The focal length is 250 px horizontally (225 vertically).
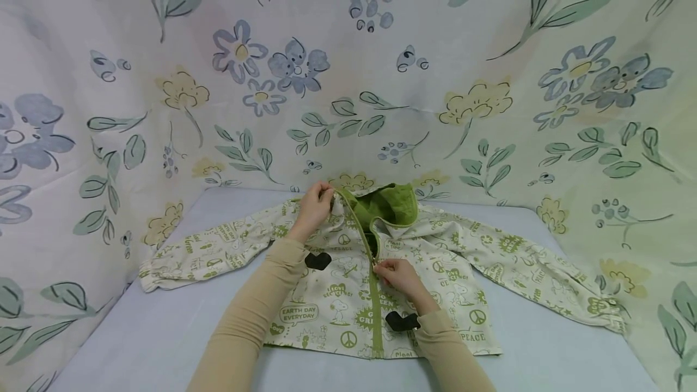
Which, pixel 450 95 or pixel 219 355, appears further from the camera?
pixel 450 95

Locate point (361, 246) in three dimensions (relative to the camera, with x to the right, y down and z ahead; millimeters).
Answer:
(27, 125, 568)

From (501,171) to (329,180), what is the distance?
46.0 centimetres

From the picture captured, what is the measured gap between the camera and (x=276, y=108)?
1.837 feet

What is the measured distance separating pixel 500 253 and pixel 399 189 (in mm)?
290

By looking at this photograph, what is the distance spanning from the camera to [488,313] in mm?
506

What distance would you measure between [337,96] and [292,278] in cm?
40.4

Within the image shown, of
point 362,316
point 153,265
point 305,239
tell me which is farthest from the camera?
point 153,265

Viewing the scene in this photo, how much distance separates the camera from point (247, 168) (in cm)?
71.9

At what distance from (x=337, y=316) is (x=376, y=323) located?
0.08 meters

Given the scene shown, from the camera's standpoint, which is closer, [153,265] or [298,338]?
[298,338]

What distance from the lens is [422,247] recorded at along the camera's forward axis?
0.61 m

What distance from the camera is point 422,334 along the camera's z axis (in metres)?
0.42

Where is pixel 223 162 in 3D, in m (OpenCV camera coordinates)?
(-0.347, -0.104, 0.704)

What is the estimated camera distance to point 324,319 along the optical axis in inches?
19.58

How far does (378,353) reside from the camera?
1.493 ft

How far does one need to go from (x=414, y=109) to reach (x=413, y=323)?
0.47 meters

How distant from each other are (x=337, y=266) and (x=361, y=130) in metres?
0.36

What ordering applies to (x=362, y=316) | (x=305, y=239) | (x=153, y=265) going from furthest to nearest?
1. (x=153, y=265)
2. (x=362, y=316)
3. (x=305, y=239)

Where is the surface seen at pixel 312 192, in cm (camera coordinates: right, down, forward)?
(-7.1, -0.8, 49.4)

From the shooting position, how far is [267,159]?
0.69 m

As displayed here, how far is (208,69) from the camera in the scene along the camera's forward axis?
0.50m

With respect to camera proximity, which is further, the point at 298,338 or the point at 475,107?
the point at 475,107
